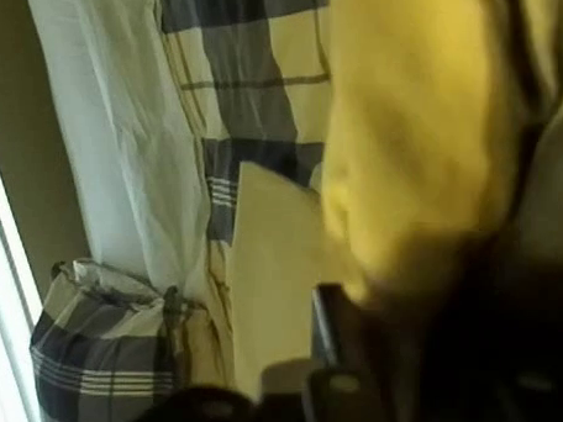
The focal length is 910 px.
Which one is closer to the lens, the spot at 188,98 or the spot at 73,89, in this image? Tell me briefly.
The spot at 188,98, I think.

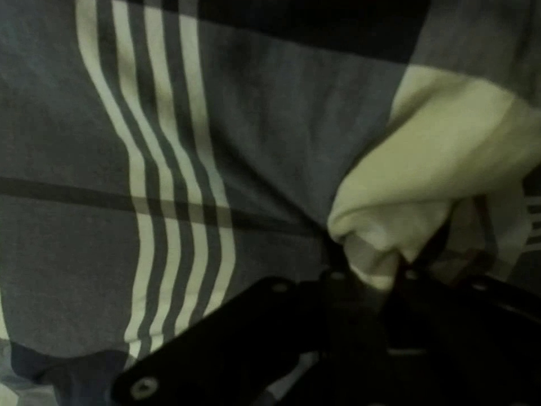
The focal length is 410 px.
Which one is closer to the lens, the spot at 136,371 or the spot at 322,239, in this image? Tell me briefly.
The spot at 136,371, I think.

